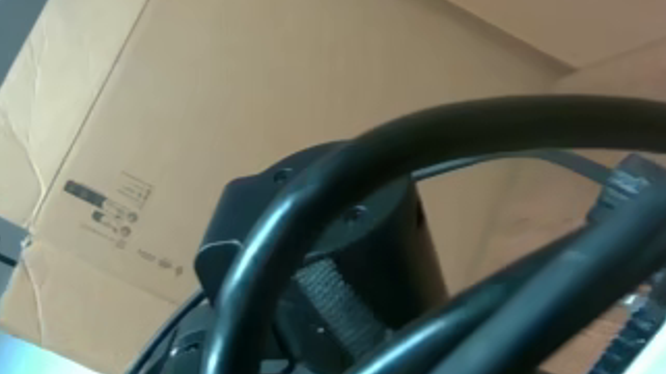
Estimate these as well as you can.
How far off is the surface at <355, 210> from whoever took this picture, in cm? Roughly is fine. 20 cm
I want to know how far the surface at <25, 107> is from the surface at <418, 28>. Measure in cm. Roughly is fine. 67 cm
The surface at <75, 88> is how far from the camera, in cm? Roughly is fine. 109 cm
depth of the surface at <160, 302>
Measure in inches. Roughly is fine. 42 in
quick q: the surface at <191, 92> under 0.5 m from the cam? no
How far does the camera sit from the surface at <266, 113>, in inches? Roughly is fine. 44 in
